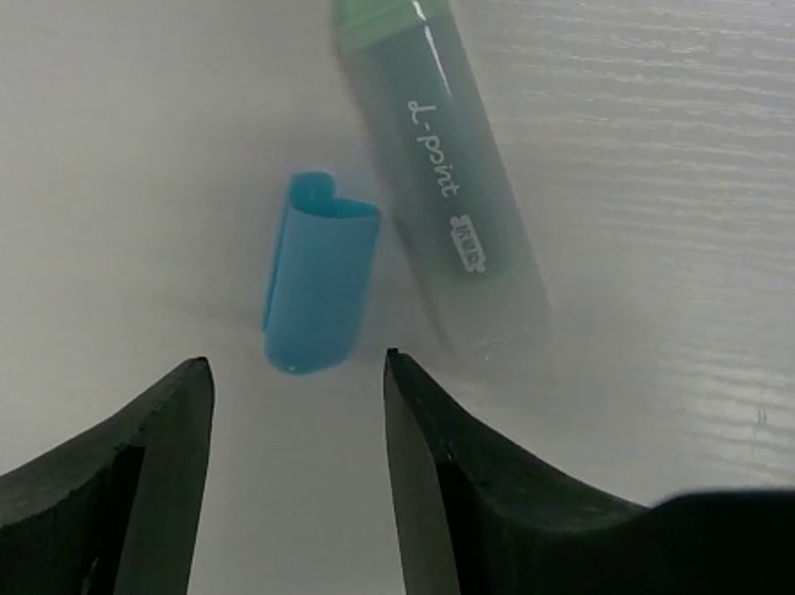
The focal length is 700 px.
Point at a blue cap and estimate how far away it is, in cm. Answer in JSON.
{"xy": [327, 232], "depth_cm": 15.4}
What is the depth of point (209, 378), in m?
0.141
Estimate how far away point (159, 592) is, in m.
0.094
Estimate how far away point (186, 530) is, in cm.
11.2
